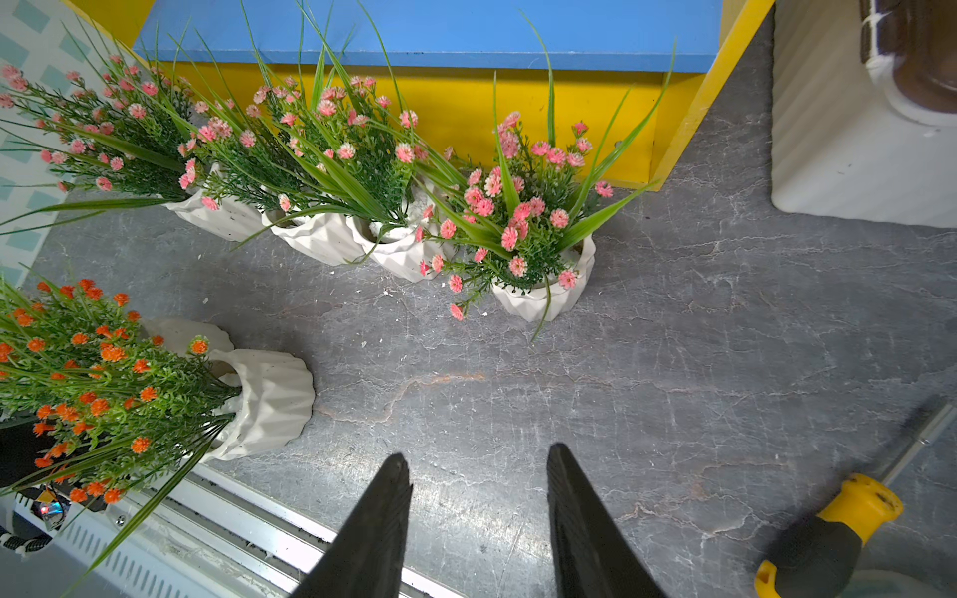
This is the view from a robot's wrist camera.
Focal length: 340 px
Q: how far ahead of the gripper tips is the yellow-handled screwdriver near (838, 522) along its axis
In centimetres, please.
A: roughly 7.6 centimetres
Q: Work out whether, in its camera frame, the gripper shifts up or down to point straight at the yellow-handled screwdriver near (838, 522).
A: down
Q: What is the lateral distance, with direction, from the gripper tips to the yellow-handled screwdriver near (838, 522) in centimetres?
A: 24.7 centimetres right
